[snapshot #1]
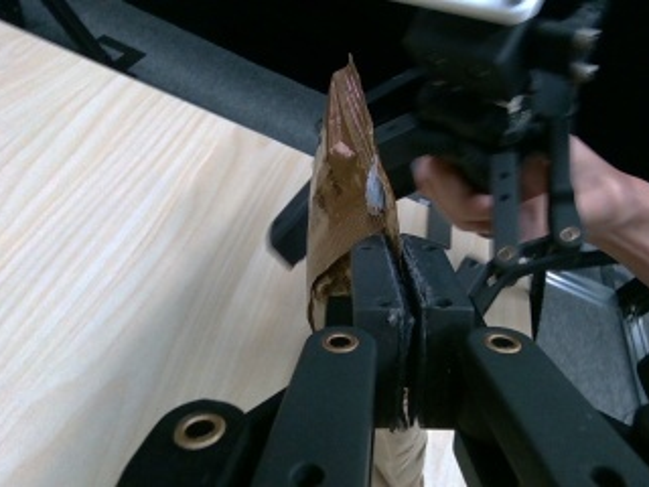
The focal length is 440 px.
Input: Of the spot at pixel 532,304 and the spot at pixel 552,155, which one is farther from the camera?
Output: The spot at pixel 532,304.
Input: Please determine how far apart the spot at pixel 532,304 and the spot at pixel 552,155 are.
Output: 205 mm.
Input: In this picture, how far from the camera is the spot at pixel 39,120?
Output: 303 mm.
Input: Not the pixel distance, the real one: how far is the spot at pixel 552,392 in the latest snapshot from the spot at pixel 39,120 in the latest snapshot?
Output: 344 mm.
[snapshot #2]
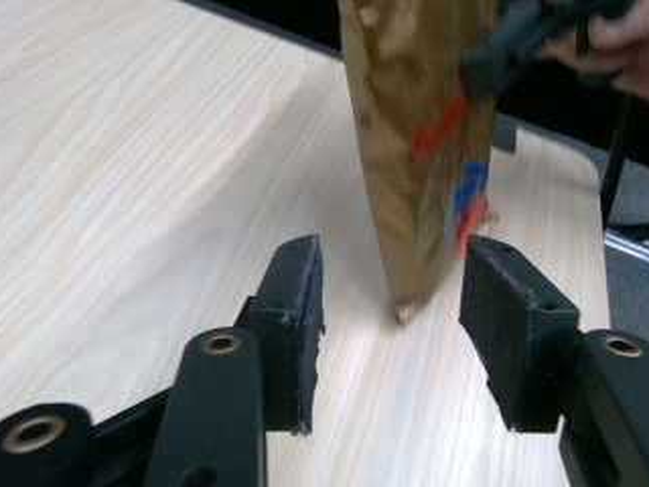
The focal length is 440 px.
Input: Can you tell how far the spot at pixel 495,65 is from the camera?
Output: 170 mm.
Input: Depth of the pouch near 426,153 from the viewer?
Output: 176 mm.
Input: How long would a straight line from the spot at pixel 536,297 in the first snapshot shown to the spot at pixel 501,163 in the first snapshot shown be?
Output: 209 mm.
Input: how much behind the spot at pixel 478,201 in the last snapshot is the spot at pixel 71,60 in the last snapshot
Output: 81 mm.
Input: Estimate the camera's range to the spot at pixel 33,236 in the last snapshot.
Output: 233 mm.
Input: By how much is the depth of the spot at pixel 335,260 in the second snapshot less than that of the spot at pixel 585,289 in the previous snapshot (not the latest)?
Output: 1084 mm.
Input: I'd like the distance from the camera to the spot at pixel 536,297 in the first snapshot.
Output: 342 mm.
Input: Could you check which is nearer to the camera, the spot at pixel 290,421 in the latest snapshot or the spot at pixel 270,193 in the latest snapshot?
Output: The spot at pixel 290,421 in the latest snapshot.
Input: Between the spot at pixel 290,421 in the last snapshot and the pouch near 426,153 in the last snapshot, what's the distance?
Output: 128 mm.
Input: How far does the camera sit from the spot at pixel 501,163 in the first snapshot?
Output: 174 mm.
